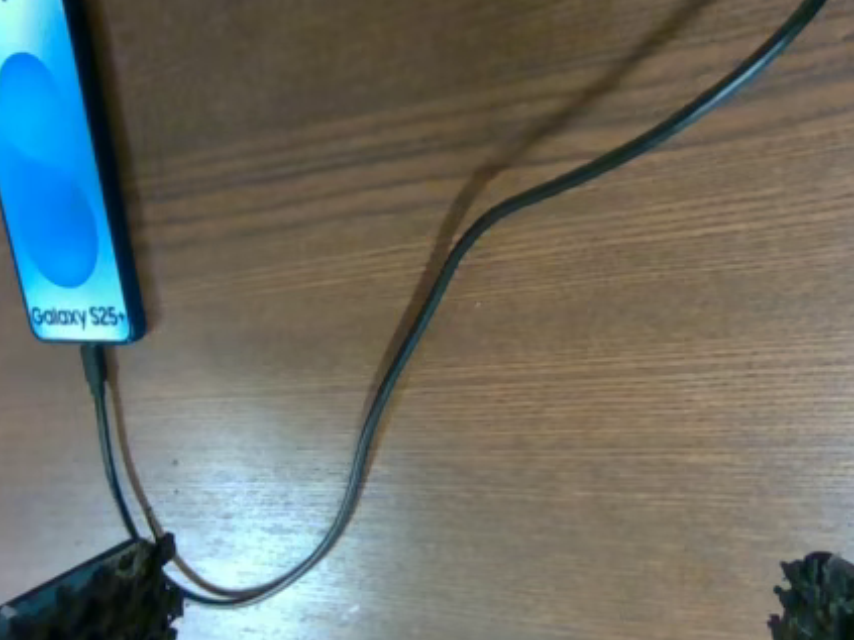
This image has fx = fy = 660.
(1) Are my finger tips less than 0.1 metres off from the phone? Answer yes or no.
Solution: no
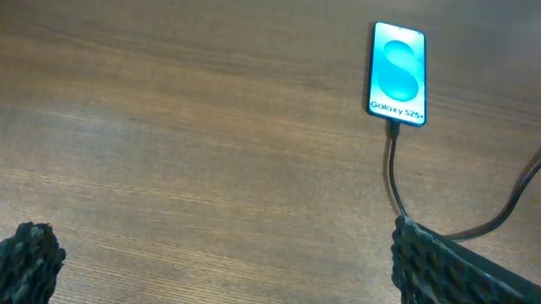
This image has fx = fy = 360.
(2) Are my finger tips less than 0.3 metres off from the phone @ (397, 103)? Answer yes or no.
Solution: no
